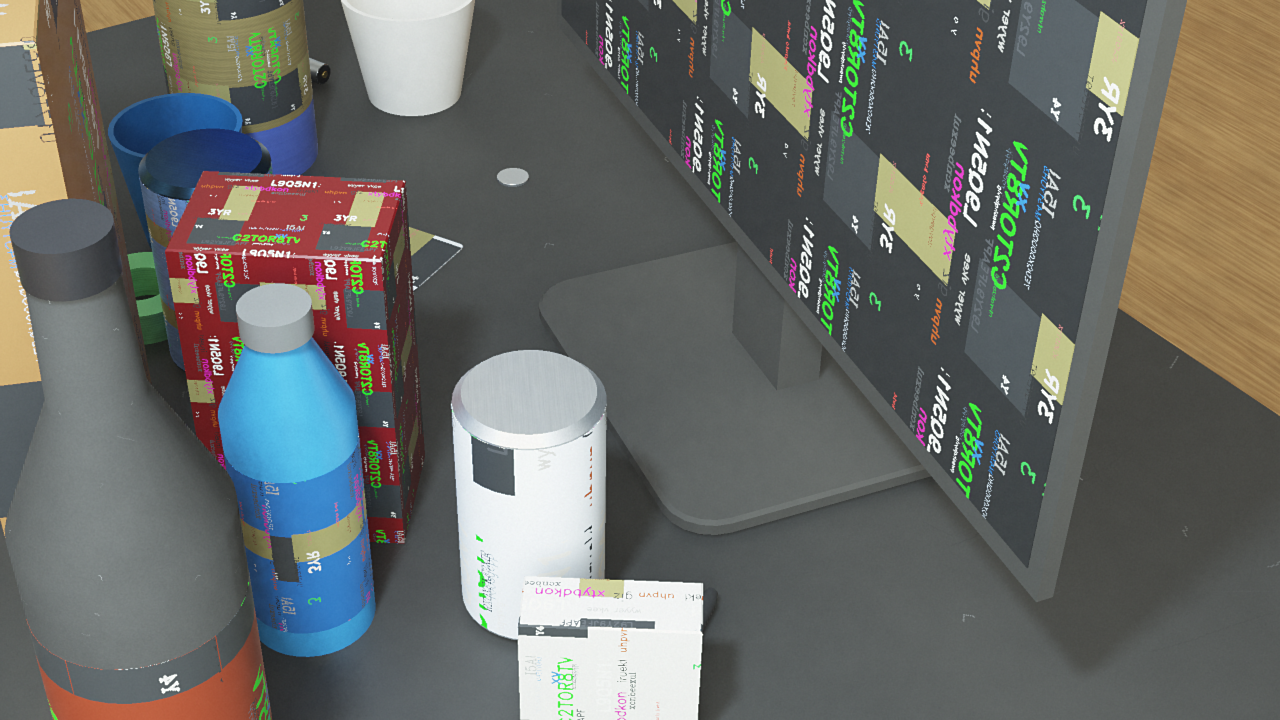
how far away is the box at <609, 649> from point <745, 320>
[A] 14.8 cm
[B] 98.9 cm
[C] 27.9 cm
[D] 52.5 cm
[C]

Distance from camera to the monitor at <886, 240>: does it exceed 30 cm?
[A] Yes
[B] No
[A]

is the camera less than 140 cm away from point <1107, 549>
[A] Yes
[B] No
[A]

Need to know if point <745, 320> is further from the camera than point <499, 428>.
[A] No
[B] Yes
[B]

